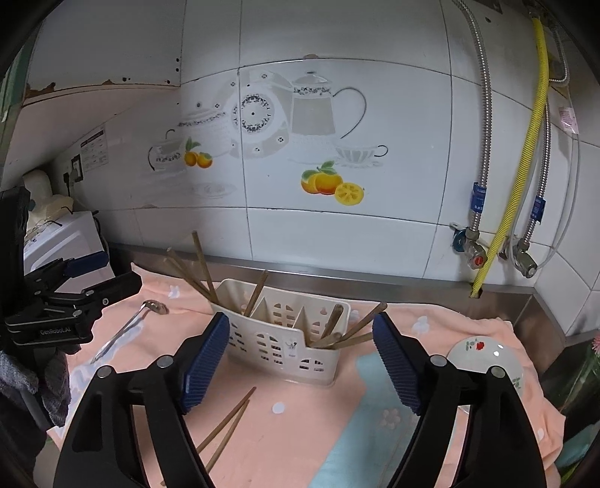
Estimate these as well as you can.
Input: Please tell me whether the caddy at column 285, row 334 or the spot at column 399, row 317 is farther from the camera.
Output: The spot at column 399, row 317
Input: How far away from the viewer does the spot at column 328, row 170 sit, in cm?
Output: About 33.5 cm
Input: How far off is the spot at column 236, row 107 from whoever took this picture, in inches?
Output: About 12.1 in
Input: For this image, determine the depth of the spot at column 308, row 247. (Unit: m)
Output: About 0.411 m
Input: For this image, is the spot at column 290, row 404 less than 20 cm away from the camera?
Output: No
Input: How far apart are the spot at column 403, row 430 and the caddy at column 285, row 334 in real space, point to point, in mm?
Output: About 240 mm
